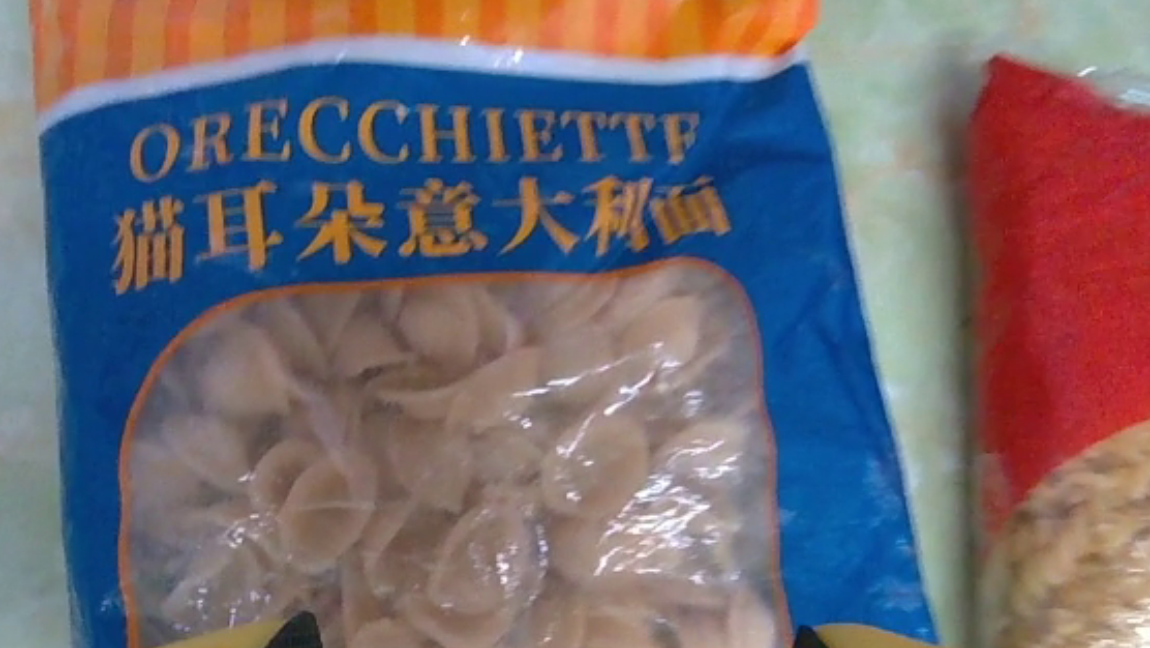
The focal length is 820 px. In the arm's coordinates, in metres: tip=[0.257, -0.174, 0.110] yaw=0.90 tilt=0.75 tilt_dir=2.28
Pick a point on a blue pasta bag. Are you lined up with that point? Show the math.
Blue pasta bag: pixel (468, 402)
Going straight down, the gripper lands at: (505, 589)
Offset right in the picture: about -0.008 m
Offset up in the picture: about 0.033 m
Picture right, in the arm's axes = (cos(yaw), sin(yaw)) = (cos(0.90), sin(0.90)) = (0.622, 0.783)
Picture up, in the arm's axes = (-sin(yaw), cos(yaw)) = (-0.783, 0.622)
Move = offset right * picture right + offset up * picture up = -0.008 * (0.622, 0.783) + 0.033 * (-0.783, 0.622) = (-0.031, 0.014) m
Goal = tip + move = (0.257, -0.174) + (-0.031, 0.014) = (0.226, -0.160) m
Distance to move = sqrt((-0.031)^2 + 0.014^2) = 0.034 m
Lined up (within 0.02 m)? 0.034 >= 0.02, so no
